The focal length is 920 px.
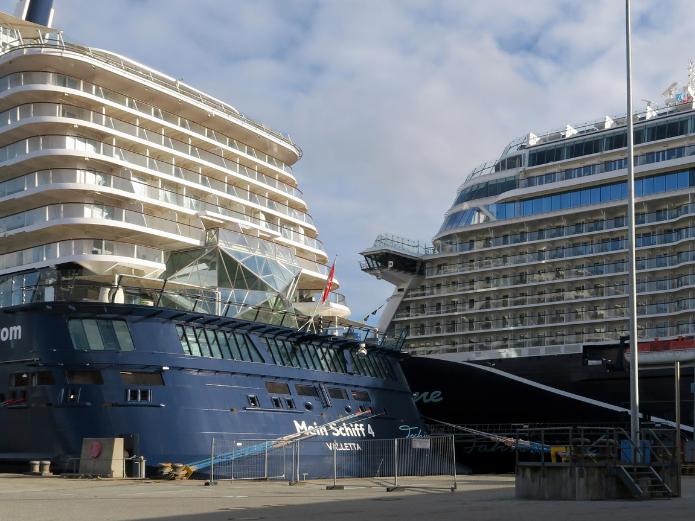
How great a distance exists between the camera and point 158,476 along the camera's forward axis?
25218 mm

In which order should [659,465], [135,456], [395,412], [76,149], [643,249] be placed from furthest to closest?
[643,249] > [395,412] > [76,149] > [135,456] > [659,465]

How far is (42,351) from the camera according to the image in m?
25.9

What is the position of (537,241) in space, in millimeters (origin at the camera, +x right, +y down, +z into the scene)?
(9544, -967, 45642)

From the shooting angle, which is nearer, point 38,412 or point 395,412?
point 38,412

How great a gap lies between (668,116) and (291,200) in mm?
19260

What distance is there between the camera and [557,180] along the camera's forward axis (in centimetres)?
4609

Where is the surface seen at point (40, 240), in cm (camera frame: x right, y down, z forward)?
(-966, -64, 3007)

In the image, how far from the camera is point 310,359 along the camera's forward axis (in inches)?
1257

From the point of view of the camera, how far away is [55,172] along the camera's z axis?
1159 inches

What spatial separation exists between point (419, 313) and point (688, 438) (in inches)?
632

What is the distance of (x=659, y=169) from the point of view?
42.8 meters

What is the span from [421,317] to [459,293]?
8.51 ft

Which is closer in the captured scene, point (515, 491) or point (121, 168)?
point (515, 491)

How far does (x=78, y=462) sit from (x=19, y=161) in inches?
396

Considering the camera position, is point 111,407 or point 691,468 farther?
point 691,468

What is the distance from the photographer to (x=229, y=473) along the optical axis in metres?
26.1

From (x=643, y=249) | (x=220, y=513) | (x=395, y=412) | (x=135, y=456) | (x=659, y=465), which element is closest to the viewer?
(x=220, y=513)

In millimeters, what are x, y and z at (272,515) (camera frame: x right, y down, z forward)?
(-1186, 4068, 14923)

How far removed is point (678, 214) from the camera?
138 feet

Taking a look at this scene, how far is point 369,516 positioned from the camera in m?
14.6

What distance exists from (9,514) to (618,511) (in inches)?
377

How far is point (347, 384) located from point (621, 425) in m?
13.7
